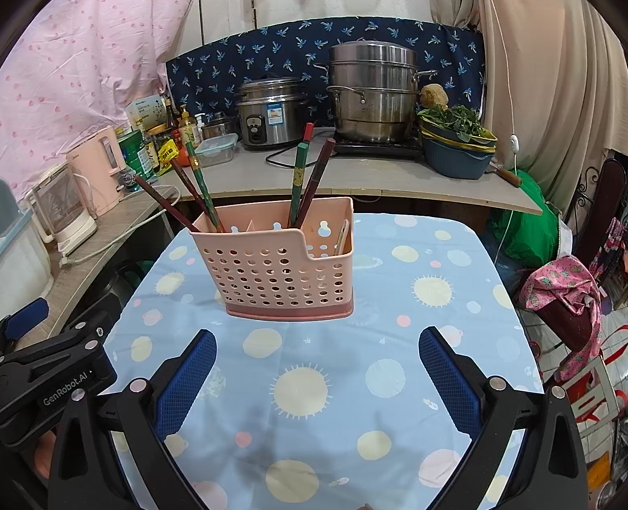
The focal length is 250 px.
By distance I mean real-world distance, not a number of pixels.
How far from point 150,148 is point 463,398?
1.117m

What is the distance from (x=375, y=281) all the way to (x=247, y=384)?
0.237 meters

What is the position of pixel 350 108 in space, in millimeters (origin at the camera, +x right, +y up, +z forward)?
(103, 429, 639)

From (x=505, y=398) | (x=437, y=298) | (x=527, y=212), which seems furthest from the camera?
(x=527, y=212)

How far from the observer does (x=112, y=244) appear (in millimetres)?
422

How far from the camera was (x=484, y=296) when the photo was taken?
329 mm

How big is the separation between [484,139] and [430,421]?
2.135ft

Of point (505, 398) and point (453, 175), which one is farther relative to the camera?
point (453, 175)

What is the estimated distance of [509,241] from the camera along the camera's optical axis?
2.222 feet

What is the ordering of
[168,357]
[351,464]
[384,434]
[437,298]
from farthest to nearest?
[437,298] → [168,357] → [384,434] → [351,464]

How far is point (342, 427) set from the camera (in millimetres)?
219

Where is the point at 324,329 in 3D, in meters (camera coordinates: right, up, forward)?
(0.013, -0.098, 0.319)

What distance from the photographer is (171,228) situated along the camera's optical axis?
0.728 meters

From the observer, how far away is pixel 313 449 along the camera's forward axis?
0.664 feet

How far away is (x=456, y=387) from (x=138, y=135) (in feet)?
3.192

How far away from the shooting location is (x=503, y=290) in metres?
0.334

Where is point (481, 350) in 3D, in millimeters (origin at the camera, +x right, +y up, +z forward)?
(222, -125, 260)

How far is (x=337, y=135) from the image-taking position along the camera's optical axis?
76.3 centimetres

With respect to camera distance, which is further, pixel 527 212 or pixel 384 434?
pixel 527 212

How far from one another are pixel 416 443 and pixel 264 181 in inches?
24.69

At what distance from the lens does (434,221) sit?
0.498m

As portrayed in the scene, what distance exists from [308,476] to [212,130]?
114.4cm
